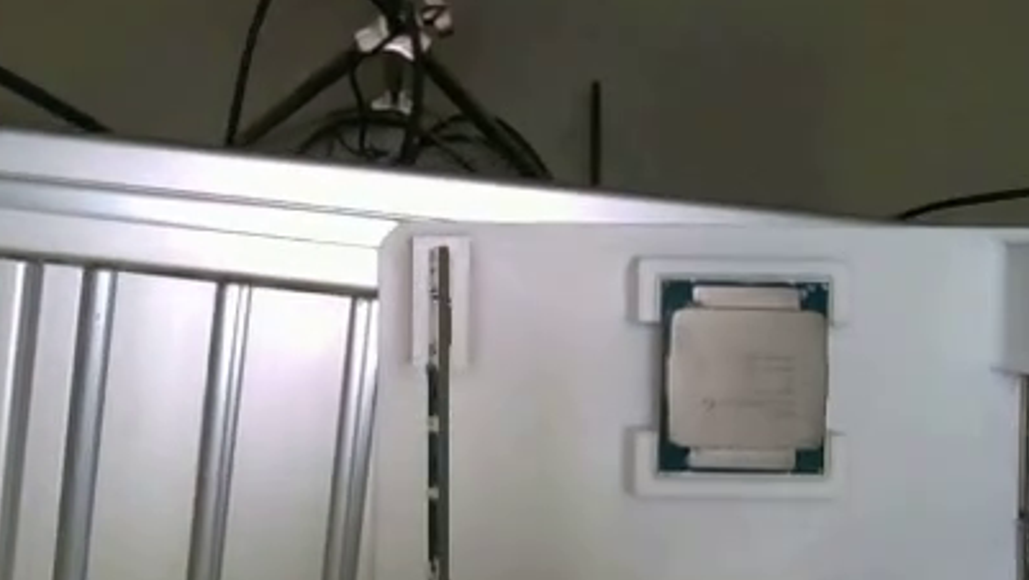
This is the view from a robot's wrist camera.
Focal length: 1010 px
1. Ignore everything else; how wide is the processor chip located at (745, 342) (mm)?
The true width of the processor chip located at (745, 342) is 44 millimetres.
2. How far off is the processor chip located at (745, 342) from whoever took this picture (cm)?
The distance from the camera to the processor chip located at (745, 342) is 27.0 centimetres.
